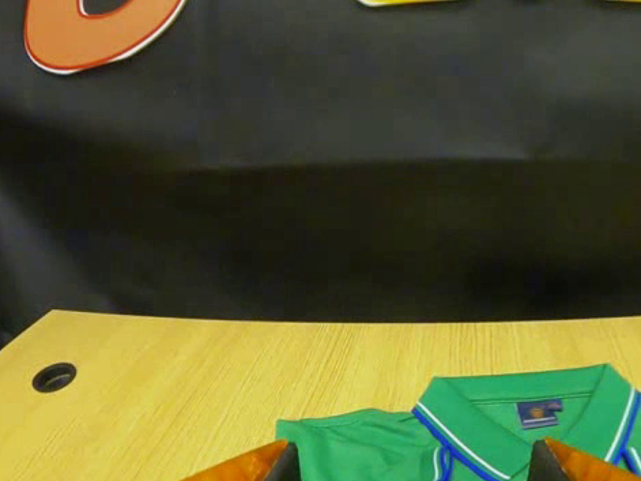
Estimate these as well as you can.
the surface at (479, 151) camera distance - 32 cm
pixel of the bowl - not visible
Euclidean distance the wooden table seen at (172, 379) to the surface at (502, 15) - 45 cm
